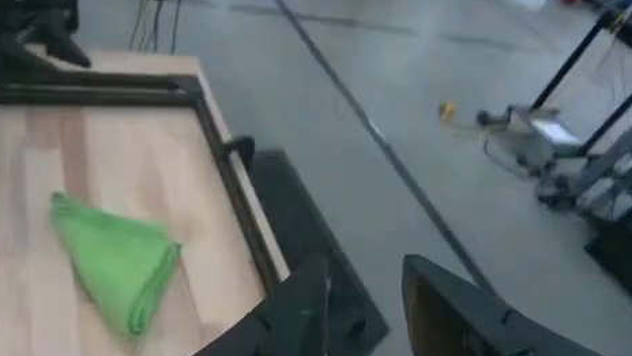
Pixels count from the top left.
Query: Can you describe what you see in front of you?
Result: A folded green cloth lies on a light wooden table with a dark frame along its edges. Beyond the table is a grey floor with a dark line running across it, and some blurry equipment stands on the right. My dark gripper fingers show at the bottom of the view.
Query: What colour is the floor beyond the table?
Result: Grey
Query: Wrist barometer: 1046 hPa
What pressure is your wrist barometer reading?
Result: 1046 hPa
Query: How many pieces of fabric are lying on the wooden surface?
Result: Just one
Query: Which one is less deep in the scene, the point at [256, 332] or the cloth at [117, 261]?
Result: The point at [256, 332]
